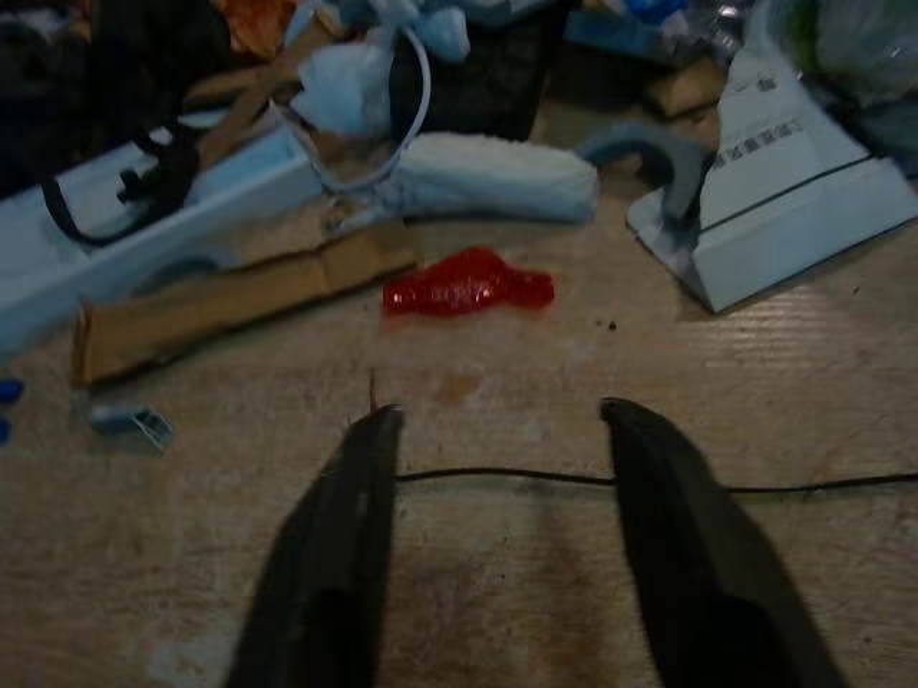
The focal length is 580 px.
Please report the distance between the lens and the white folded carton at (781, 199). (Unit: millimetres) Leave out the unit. 182
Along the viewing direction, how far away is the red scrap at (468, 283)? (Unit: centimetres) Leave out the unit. 20.8
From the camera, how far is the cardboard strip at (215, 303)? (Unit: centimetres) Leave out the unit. 22.2
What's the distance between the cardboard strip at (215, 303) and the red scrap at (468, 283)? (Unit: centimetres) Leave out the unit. 9.7
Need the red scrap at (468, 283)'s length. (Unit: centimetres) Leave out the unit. 6.1
